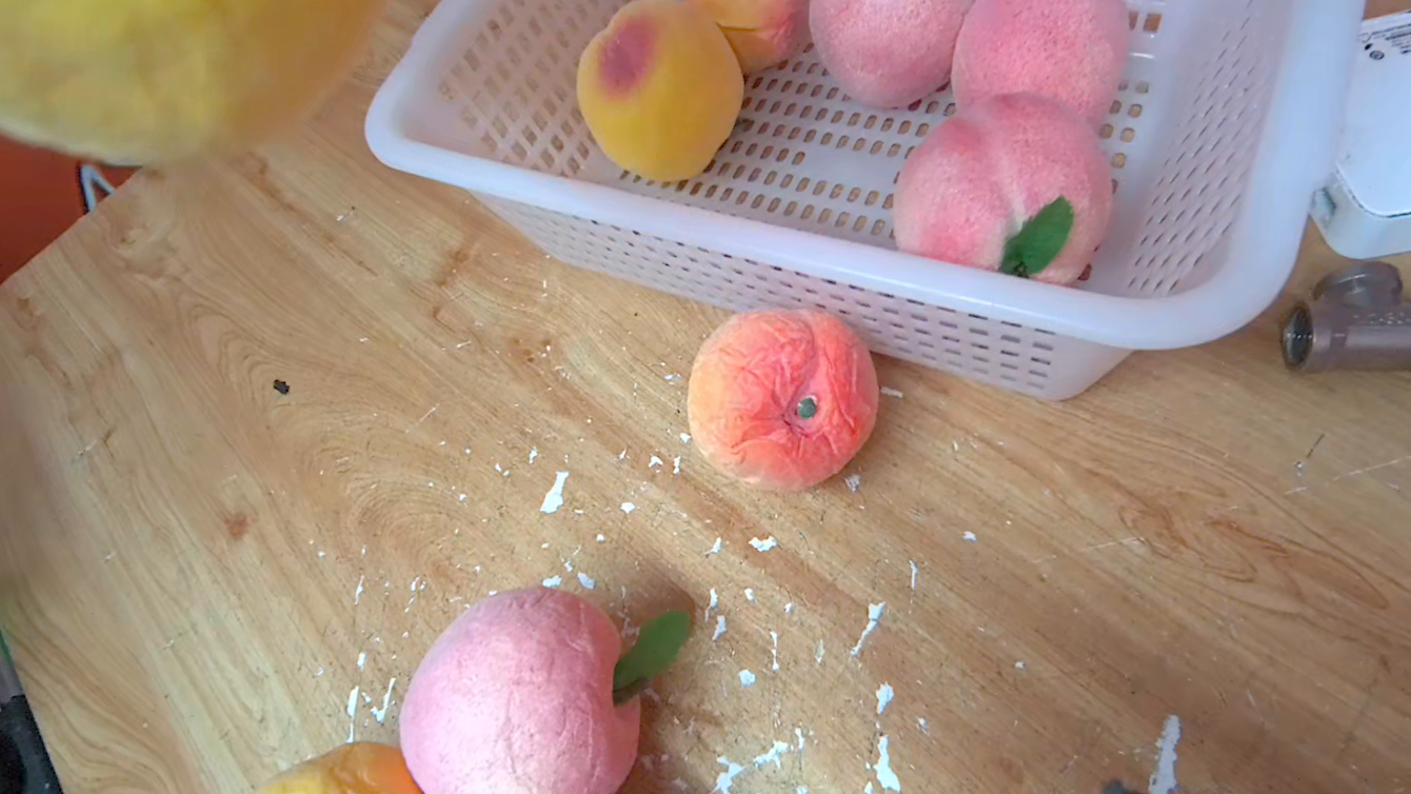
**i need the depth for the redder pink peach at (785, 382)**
250 millimeters

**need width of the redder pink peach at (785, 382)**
70 millimeters

